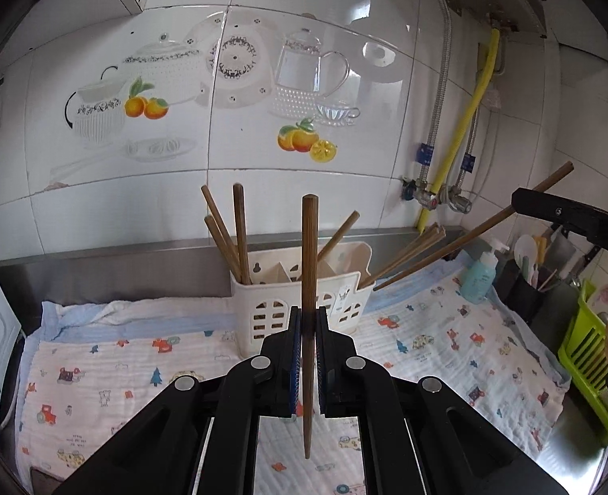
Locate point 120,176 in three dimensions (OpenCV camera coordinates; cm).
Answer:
(-25.9, -10.1, 26.7)

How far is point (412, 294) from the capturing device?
495 millimetres

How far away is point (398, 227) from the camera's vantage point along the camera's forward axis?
0.52 m

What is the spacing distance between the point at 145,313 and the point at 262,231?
0.24 meters

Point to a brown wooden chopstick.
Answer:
[309,273]

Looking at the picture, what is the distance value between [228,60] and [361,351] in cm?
46.3

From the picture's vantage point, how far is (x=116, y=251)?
0.30 metres

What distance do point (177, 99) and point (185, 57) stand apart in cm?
6.1

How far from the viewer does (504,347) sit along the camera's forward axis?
357 millimetres

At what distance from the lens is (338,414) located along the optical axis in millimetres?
66

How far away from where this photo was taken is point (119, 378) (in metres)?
0.23

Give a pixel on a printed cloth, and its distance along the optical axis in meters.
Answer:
(447, 345), 0.367 meters

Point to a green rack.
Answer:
(583,345)

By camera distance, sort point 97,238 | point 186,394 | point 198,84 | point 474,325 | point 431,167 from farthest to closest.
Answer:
point 431,167
point 474,325
point 97,238
point 198,84
point 186,394

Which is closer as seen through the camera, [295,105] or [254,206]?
[295,105]

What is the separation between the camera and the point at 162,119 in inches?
10.07

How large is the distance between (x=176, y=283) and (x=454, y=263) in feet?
2.15

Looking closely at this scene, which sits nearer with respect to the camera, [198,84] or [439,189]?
[198,84]

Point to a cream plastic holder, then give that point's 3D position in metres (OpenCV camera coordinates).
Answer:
(274, 296), at (-0.032, 0.053, 0.261)

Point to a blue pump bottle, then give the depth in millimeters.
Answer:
(481,275), 460 millimeters

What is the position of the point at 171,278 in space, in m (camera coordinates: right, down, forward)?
(-0.209, 0.048, 0.347)

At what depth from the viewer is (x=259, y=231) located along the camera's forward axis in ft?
1.31
